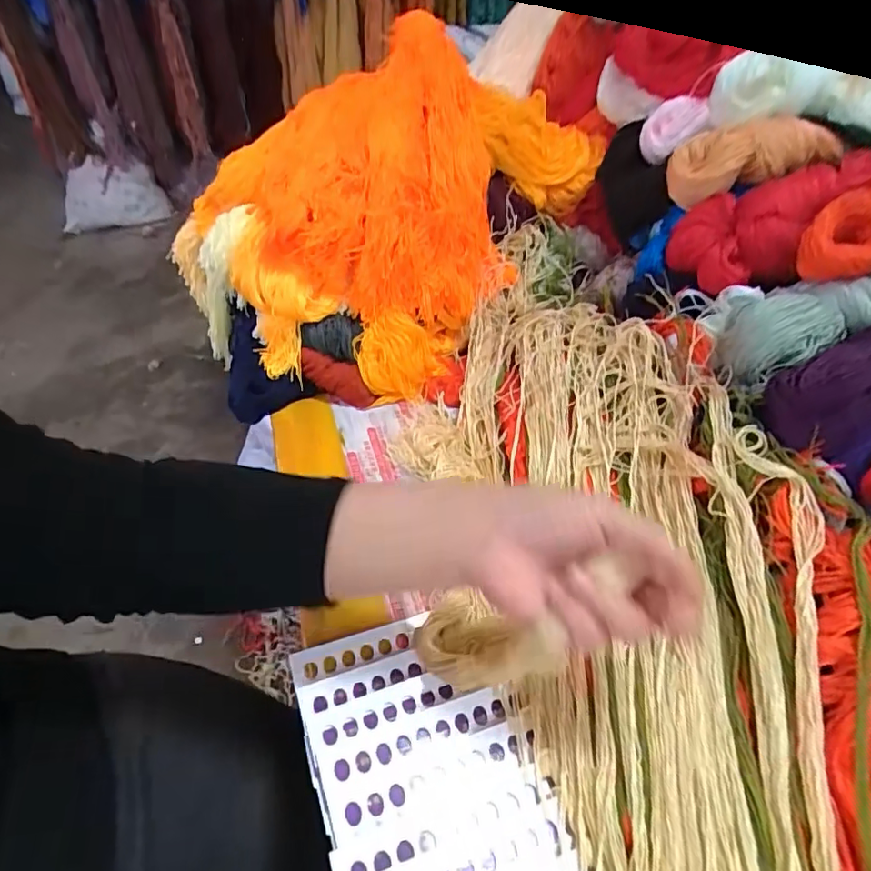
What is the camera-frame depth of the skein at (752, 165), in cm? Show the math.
Edges: (667, 190), (837, 136)
True span parallel to the image plane ~ 16.3 cm
Span in pixels = sqrt((837 - 667)**2 + (190 - 136)**2) = 178 px
Focal length ~ 550 px
Depth = focal length * true span / span in pixels = 550 * 16.3 / 178 = 50.4 cm
